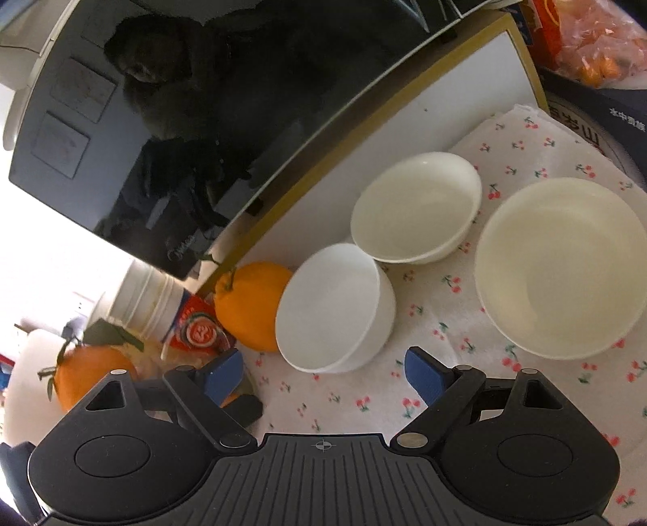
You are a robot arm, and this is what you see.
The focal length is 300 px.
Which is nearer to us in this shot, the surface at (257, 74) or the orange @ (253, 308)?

The surface at (257, 74).

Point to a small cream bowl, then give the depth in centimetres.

(417, 206), 26.7 cm

